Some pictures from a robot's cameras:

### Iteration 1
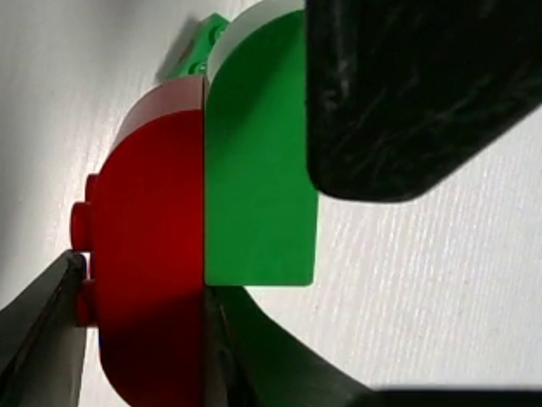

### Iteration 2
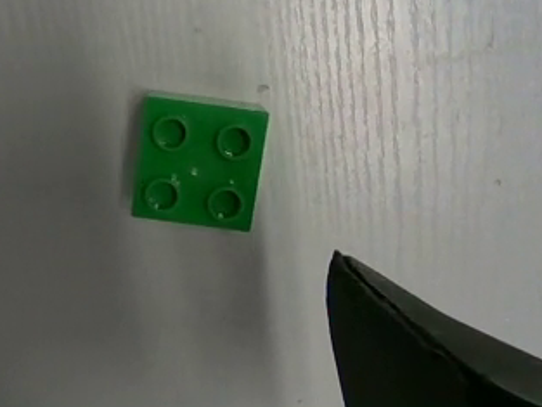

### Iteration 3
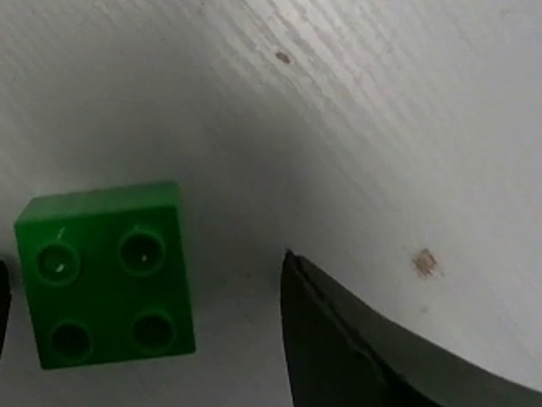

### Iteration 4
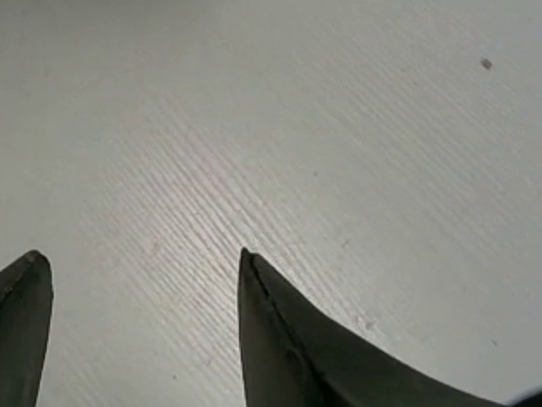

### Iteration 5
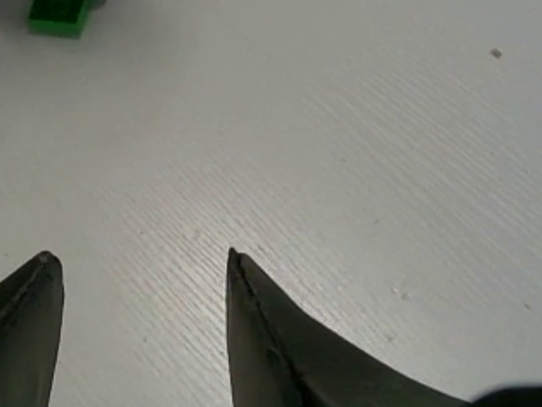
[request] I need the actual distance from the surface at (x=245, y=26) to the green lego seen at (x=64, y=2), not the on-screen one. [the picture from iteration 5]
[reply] About 11.1 cm, straight-line.
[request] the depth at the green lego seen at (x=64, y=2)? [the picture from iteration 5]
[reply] About 40.0 cm.
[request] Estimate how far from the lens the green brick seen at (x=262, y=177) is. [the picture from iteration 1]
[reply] 11.1 cm or so.
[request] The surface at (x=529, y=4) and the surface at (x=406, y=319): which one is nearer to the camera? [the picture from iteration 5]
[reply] Should be the surface at (x=406, y=319).
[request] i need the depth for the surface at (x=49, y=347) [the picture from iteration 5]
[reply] Close to 12.9 cm.
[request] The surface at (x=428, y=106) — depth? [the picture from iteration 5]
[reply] Its depth is about 39.3 cm.
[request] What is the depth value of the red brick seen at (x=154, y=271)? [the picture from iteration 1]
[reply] It's 11.5 cm away.
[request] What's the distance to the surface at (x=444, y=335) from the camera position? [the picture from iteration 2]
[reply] That's 10.3 cm.
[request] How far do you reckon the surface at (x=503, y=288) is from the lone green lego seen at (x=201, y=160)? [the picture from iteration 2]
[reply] About 10.0 cm apart.
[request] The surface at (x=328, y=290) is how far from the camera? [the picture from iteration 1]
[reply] The surface at (x=328, y=290) sits about 30.4 cm away.
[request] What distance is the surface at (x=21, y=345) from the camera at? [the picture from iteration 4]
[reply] Looks like 11.5 cm.
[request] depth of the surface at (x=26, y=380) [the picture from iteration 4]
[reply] Roughly 12.1 cm.
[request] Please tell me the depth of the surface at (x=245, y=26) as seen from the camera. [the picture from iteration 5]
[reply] 40.9 cm or so.
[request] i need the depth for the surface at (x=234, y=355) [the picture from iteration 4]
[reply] 32.1 cm, roughly.
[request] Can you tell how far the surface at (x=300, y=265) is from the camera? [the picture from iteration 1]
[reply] The surface at (x=300, y=265) sits about 11.7 cm away.
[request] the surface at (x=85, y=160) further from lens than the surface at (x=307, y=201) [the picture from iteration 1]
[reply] Yes
